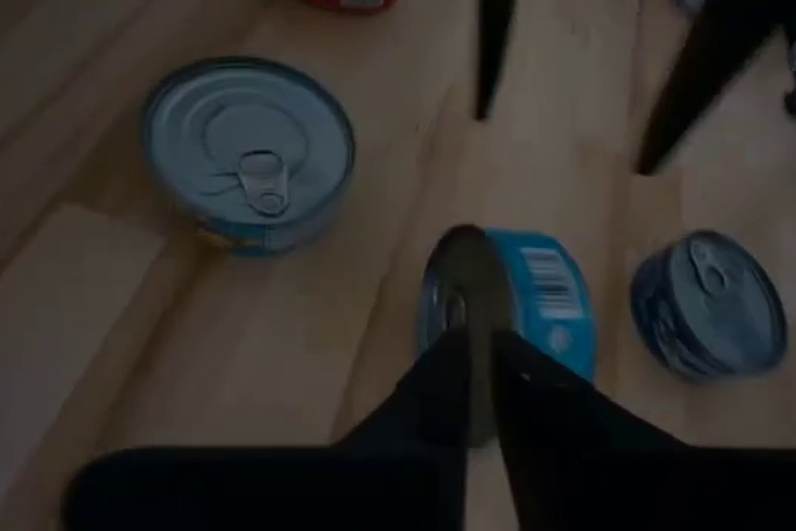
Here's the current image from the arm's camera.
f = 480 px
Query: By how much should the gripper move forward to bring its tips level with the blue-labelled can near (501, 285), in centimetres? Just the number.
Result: 4.5
